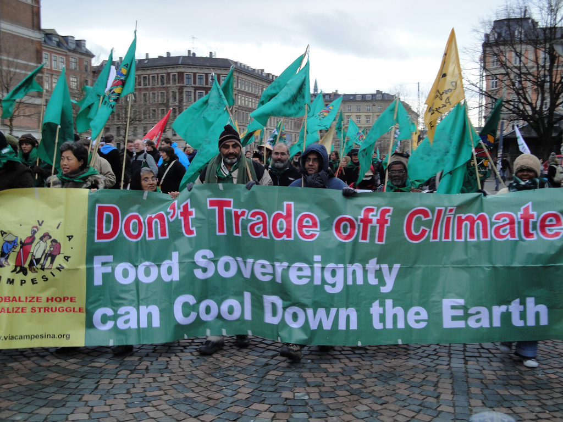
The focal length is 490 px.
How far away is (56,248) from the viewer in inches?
172

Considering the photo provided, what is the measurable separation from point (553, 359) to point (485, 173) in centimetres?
359

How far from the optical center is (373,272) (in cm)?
438

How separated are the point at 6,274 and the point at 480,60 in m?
30.3

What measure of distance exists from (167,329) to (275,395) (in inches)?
45.9

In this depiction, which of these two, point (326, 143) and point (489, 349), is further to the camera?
point (326, 143)

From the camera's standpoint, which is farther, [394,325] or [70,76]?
[70,76]

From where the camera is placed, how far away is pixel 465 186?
6551mm

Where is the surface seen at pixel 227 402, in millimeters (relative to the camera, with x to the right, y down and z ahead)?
(-398, 1421, 3656)

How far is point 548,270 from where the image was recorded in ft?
14.3

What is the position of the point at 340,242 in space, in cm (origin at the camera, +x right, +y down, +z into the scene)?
(53, 28, 443)

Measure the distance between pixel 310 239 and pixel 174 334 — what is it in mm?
1472

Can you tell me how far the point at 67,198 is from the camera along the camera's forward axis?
4.43 meters

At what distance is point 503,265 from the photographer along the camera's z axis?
4355mm

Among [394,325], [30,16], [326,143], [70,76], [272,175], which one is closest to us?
[394,325]

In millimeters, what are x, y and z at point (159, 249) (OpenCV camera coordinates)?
(-1110, 347, 4473)

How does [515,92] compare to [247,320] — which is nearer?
[247,320]

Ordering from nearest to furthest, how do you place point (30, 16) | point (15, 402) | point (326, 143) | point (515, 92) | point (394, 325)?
point (15, 402)
point (394, 325)
point (326, 143)
point (515, 92)
point (30, 16)

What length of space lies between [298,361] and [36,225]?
2.64 meters

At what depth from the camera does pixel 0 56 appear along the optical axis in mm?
30094

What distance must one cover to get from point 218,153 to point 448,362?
3098 mm

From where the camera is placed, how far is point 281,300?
438 cm

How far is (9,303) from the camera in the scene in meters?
4.25
